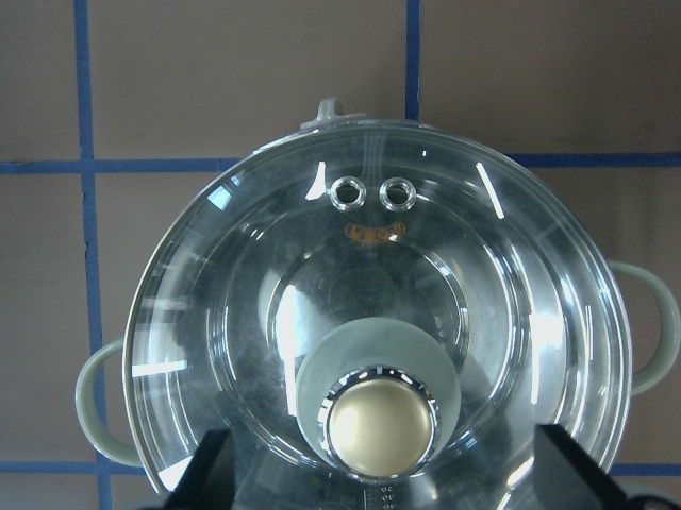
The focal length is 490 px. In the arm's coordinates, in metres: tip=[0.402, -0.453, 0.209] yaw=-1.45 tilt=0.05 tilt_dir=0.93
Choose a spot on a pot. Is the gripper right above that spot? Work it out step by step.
Pot: at (363, 367)
Spot straight below the gripper: (378, 414)
Gap right in the picture ≈ -0.005 m
Gap up in the picture ≈ 0.015 m
Picture right, in the arm's axes = (cos(yaw), sin(yaw)) = (cos(-1.45), sin(-1.45)) = (0.121, -0.993)
Picture up, in the arm's axes = (-sin(yaw), cos(yaw)) = (0.993, 0.121)
Move = gap right × picture right + gap up × picture up = -0.005 × (0.121, -0.993) + 0.015 × (0.993, 0.121) = (0.014, 0.007) m
New position = tip + move = (0.402, -0.453) + (0.014, 0.007) = (0.416, -0.446) m
Distance to move = √(0.014² + 0.007²) = 0.016 m
Lined up (within 0.02 m)? 0.016 < 0.02, so yes
